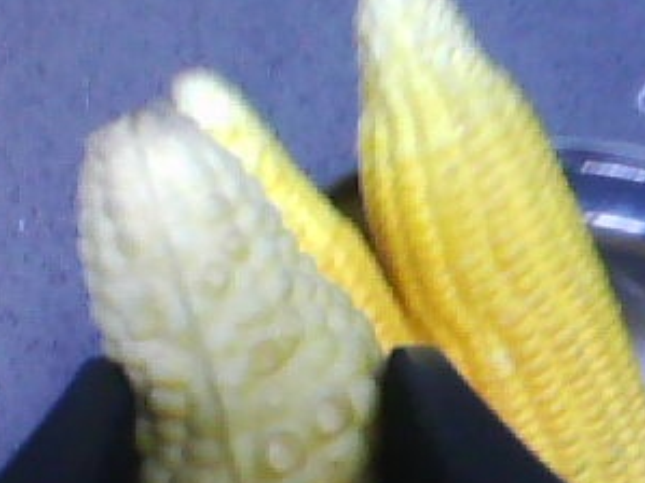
Operator: Does pixel <473, 415> fall at a range of less than 5.5 in from the camera?
A. Yes B. No
Robot: A. Yes
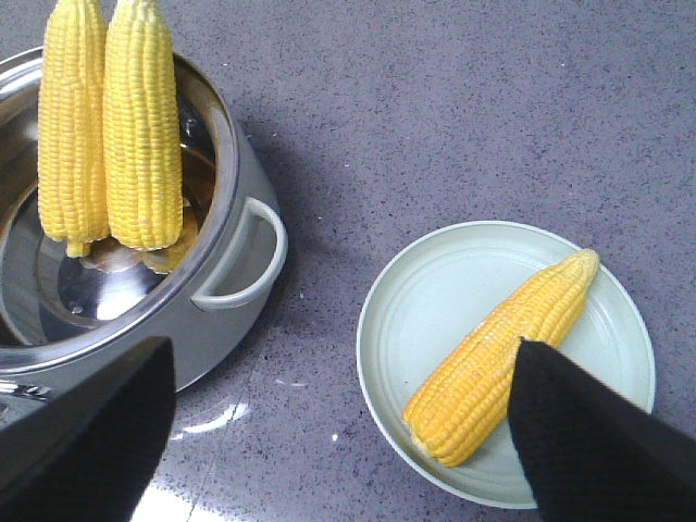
Operator: Does pixel <286, 111> fall at a range of less than 9 in from the camera?
A. No B. Yes
Robot: A. No
